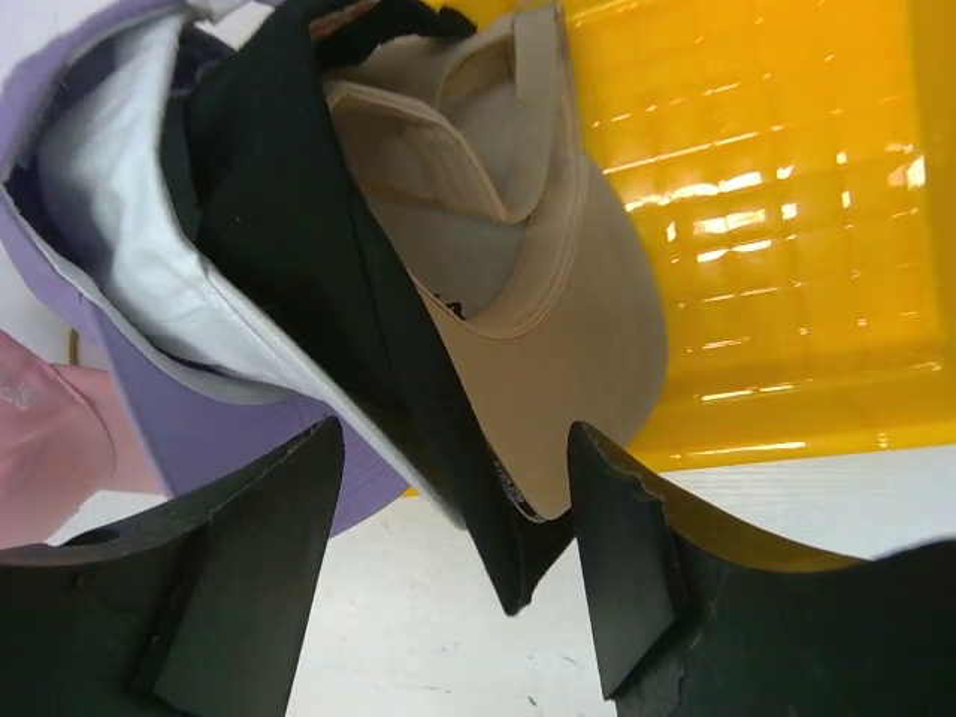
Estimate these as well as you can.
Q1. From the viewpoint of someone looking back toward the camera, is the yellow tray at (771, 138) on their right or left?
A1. left

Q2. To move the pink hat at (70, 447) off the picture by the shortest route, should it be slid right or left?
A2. left

